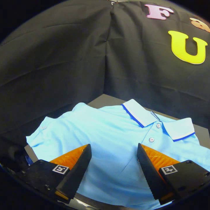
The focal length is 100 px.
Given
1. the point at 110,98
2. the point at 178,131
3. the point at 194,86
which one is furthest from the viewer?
the point at 194,86

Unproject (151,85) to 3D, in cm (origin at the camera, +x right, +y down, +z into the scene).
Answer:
(35.2, -18.1, 66.9)

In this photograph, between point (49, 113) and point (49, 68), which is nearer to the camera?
point (49, 68)

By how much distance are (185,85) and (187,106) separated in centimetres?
20.4

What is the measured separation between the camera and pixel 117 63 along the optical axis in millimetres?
674

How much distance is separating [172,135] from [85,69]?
0.659 meters

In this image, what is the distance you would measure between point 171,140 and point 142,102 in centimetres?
66.2

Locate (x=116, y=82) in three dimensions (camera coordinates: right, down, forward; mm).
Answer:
(89, -216, 769)

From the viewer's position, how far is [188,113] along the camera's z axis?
1.840ft

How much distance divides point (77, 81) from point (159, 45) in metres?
0.668

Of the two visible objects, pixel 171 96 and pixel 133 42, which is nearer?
pixel 133 42

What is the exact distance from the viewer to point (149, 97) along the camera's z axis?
2.375 feet

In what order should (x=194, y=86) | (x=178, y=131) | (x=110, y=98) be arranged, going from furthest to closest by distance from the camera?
(x=194, y=86) → (x=110, y=98) → (x=178, y=131)

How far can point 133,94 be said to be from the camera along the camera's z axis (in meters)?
0.775

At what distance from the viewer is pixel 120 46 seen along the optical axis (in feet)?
1.939

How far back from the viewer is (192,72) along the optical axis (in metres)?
0.426

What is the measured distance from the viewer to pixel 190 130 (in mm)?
140

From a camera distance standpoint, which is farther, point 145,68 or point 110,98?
point 145,68

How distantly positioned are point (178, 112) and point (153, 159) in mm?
770

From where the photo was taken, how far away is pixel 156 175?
0.176 ft

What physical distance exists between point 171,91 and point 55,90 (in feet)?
2.735

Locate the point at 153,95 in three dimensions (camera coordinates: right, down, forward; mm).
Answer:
(385, -90, 701)

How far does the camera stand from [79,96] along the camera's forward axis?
70.5 centimetres
